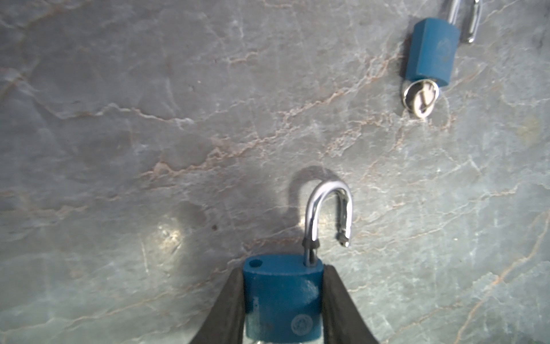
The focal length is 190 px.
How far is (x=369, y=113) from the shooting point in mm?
102

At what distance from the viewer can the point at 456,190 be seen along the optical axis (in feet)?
0.406

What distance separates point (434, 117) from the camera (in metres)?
0.112

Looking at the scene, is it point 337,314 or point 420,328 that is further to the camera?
point 420,328

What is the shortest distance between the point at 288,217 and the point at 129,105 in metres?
0.083

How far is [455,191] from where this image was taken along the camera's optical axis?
0.406 feet

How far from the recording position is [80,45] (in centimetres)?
7.1

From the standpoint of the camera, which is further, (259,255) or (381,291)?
(381,291)

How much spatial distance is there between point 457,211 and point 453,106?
0.209 ft

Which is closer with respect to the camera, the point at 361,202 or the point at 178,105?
the point at 178,105

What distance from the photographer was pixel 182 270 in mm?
91

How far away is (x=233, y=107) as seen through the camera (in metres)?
0.086

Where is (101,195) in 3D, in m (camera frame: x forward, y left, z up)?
(0.079, 0.073, -0.010)

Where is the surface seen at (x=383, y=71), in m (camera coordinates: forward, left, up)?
(0.100, -0.054, 0.047)

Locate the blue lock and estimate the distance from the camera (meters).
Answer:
(431,50), 0.094 meters

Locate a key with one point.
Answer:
(421,97)

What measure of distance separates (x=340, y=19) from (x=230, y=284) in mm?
121

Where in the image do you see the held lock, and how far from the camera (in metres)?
[283, 300], 0.082 metres

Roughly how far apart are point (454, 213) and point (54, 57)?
0.704 feet

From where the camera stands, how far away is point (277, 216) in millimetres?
98
